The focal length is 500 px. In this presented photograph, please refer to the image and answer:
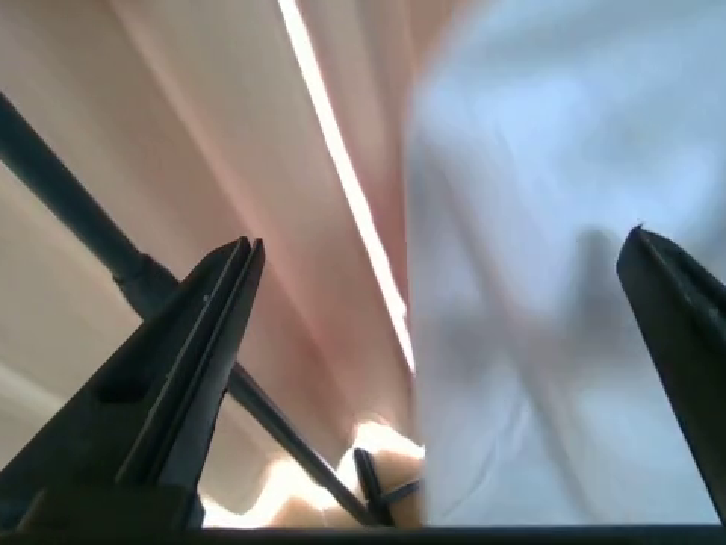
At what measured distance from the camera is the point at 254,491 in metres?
0.96

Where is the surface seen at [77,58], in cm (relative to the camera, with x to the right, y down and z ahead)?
(-18.7, -14.1, 33.7)

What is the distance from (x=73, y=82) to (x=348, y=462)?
81.7 centimetres

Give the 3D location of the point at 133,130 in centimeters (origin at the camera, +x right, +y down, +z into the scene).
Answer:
(-17.3, -10.8, 38.5)

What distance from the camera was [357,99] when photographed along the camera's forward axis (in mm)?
405

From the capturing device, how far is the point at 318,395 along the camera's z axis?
783 millimetres

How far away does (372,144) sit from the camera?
1.463ft

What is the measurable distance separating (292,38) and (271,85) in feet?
0.13

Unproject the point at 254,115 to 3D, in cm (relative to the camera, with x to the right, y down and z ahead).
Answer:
(-8.3, -12.2, 38.6)

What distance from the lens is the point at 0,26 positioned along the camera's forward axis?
0.31m

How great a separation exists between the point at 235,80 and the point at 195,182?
0.347 ft

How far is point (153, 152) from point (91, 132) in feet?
0.14

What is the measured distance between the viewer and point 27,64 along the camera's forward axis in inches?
12.99

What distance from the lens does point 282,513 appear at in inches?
37.81

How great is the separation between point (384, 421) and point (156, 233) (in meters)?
0.65

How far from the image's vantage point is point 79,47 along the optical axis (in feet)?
1.09

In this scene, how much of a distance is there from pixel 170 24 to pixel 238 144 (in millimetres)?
100

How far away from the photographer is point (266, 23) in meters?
0.34
